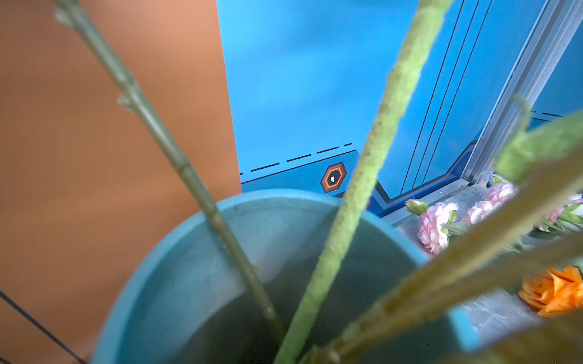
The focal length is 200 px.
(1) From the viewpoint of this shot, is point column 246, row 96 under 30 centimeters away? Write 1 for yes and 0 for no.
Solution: 1
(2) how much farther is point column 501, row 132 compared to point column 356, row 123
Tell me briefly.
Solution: Estimated 18.4 centimeters.
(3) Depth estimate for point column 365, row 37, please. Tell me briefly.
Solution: It's about 22.1 centimeters away.
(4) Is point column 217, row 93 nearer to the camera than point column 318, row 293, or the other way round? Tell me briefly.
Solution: Closer: point column 318, row 293
